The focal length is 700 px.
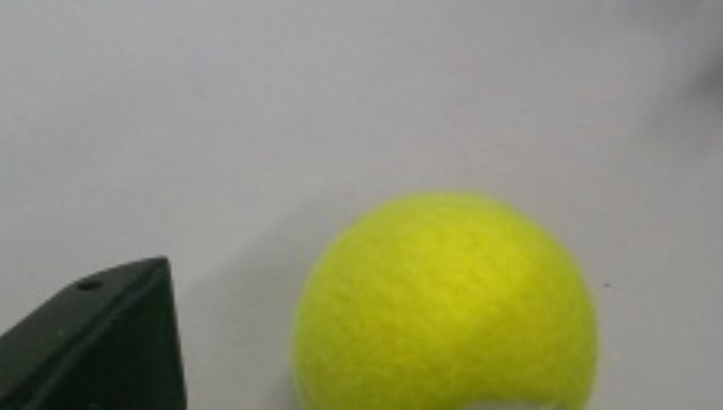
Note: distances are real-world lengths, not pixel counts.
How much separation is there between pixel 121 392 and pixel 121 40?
0.169m

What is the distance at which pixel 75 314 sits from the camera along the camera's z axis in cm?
8.1

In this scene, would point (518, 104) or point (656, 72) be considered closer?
point (518, 104)

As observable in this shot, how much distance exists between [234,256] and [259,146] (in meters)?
0.040

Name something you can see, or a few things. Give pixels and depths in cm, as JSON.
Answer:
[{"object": "ball", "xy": [443, 343], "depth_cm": 11.9}]

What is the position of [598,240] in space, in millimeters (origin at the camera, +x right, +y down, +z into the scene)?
(78, 12, 224)

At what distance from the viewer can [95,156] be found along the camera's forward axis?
0.656ft

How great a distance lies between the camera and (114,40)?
0.745 ft

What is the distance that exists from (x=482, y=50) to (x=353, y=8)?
5.0 centimetres

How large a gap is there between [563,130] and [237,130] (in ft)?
0.378

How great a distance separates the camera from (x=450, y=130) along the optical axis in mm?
237

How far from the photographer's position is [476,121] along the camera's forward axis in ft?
0.798

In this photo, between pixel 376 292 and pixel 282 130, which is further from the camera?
pixel 282 130

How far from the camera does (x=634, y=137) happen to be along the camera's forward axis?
259mm

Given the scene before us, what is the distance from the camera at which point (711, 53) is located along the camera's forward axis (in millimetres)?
302

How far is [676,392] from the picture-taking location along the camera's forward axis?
0.642 ft

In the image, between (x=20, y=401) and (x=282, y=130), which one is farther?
(x=282, y=130)

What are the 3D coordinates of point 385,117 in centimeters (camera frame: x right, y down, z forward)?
(0.9, -2.8, 23.4)
